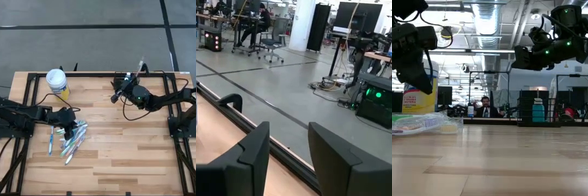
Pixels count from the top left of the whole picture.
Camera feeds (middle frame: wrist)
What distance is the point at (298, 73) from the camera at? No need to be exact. 158 inches.
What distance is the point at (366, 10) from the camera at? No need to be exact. 116 inches.
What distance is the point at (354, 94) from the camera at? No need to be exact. 113 inches.
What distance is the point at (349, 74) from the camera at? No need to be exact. 149 inches.
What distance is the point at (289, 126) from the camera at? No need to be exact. 80 inches.
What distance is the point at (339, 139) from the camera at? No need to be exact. 3 inches.
